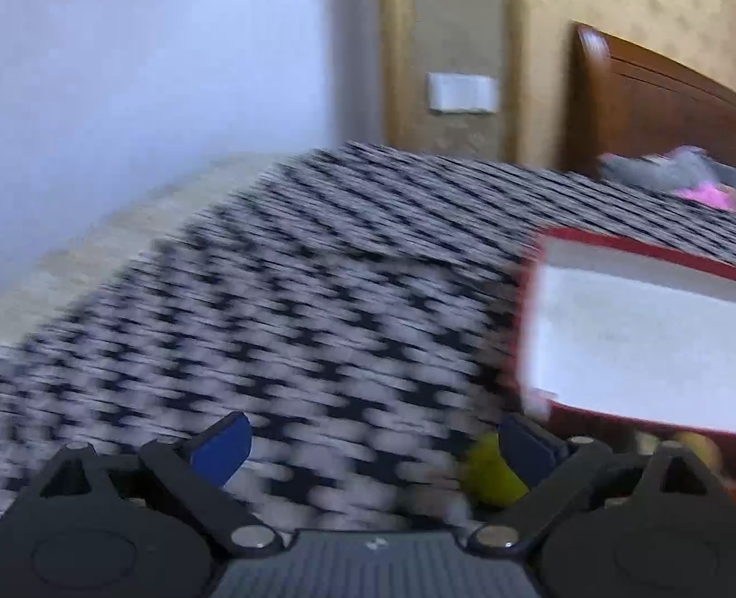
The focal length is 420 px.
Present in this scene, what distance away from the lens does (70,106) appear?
57.3cm

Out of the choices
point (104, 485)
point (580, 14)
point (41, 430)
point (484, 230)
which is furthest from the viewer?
point (580, 14)

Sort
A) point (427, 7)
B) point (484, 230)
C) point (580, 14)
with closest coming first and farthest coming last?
point (484, 230)
point (427, 7)
point (580, 14)

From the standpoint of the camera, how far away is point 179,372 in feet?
0.777

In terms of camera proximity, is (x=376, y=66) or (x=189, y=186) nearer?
(x=189, y=186)

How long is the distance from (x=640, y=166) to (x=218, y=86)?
1125 millimetres

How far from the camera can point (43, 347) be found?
0.250 m

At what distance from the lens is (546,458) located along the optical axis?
10.2 centimetres

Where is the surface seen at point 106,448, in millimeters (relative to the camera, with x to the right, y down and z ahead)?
(-137, 76, 176)

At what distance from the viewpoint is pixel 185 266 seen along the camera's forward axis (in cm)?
35.8

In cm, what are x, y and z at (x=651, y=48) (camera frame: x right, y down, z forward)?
(105.5, -95.7, 108.1)

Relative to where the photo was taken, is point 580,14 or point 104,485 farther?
point 580,14

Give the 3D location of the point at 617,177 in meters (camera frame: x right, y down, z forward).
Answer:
(0.691, -0.346, 0.979)

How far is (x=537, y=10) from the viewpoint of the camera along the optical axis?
2.923ft

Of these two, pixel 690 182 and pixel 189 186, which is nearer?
pixel 189 186

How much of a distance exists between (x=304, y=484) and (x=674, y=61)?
182.7 cm

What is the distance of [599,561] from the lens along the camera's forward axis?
0.143 feet

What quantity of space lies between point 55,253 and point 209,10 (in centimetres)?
57.8

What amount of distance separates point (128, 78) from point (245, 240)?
562 mm

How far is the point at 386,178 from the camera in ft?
1.788

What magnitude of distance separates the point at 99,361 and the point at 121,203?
2.016 ft

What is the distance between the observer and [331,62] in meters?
0.844

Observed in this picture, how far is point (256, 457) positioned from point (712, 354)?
1.008 ft
